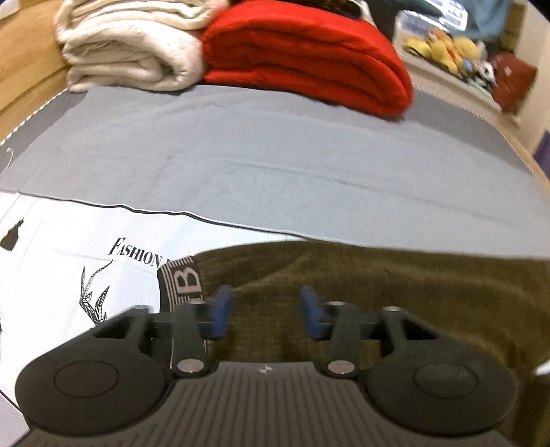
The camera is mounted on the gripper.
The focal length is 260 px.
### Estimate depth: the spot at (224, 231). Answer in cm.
32.8

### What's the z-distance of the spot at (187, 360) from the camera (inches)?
2.4

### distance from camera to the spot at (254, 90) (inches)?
24.5

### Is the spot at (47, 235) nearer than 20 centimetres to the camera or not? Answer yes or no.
no

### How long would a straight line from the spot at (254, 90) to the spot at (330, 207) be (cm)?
44.1

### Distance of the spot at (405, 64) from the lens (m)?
0.898

